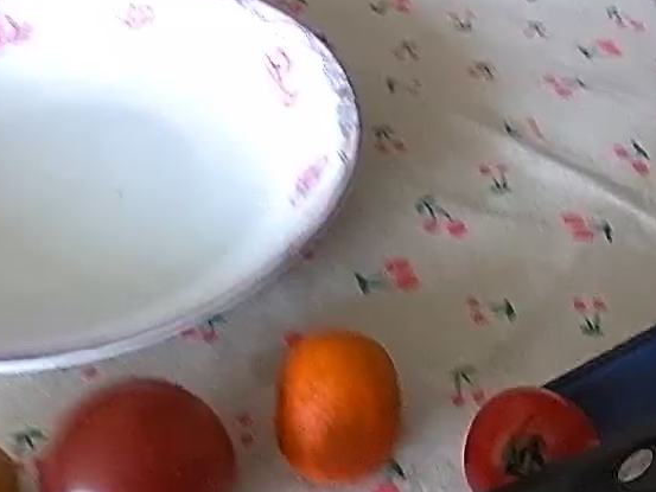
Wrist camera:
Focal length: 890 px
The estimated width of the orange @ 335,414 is 1.1 inches.
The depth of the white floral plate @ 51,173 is 10.6 inches.
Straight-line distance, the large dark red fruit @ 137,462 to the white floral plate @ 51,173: 5.1 inches.
